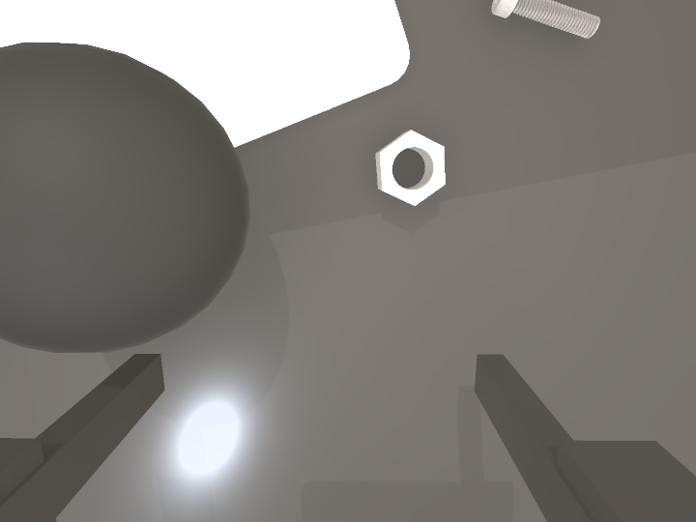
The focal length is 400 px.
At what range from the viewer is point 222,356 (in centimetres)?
14.0

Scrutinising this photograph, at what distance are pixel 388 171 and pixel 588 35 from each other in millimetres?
71

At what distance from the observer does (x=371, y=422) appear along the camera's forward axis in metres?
0.149

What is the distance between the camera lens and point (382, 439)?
15.1 centimetres

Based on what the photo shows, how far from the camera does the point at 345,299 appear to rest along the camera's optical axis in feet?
0.451

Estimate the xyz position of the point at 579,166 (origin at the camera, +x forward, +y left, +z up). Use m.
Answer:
(0.131, -0.077, 0.031)

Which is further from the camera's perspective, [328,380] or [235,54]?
[328,380]

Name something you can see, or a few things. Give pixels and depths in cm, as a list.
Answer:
- ball (109, 200): 6.4 cm
- bolt (550, 14): 11.4 cm
- nut (431, 163): 12.0 cm

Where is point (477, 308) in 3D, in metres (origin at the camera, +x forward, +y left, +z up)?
(0.141, -0.046, -0.017)

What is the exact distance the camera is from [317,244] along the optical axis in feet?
0.434

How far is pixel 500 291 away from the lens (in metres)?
0.140

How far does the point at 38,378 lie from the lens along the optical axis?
0.137 meters

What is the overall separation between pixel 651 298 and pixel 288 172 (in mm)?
137

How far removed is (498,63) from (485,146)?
0.025 meters

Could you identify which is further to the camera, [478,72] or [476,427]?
[476,427]

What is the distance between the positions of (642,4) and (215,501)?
0.736ft

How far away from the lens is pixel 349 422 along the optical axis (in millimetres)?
149
